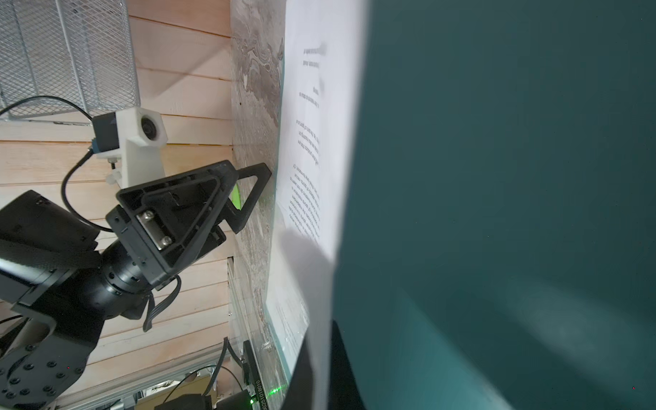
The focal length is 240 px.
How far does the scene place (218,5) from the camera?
1.299 feet

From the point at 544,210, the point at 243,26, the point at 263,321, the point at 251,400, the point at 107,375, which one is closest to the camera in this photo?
the point at 544,210

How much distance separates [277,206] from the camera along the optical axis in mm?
242

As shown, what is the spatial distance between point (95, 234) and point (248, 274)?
216mm

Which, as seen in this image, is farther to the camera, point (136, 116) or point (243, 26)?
point (243, 26)

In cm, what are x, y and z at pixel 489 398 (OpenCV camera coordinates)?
(5.2, 5.8, 8.2)

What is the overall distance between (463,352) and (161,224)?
0.627ft

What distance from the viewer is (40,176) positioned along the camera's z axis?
37.4cm

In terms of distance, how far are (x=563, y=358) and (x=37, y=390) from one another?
1.162 ft

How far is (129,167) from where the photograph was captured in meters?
0.198

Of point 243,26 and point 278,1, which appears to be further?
point 243,26

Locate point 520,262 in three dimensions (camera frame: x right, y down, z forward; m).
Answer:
(0.054, 0.015, 0.071)

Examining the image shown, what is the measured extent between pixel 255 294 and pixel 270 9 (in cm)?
33.9

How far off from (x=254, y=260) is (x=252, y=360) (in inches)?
7.56

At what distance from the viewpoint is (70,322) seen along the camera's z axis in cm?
20.4

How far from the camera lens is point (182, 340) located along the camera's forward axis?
651 mm

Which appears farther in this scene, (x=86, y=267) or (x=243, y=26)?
(x=243, y=26)

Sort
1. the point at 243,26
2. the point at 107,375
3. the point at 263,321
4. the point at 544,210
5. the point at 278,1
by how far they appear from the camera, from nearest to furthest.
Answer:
1. the point at 544,210
2. the point at 278,1
3. the point at 243,26
4. the point at 263,321
5. the point at 107,375

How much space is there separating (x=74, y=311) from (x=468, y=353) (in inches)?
12.21

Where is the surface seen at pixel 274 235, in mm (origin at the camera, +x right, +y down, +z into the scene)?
(-59, 31, 261)

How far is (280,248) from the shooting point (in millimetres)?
246

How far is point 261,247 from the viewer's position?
31.7 cm

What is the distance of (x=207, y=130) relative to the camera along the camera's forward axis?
1.540ft
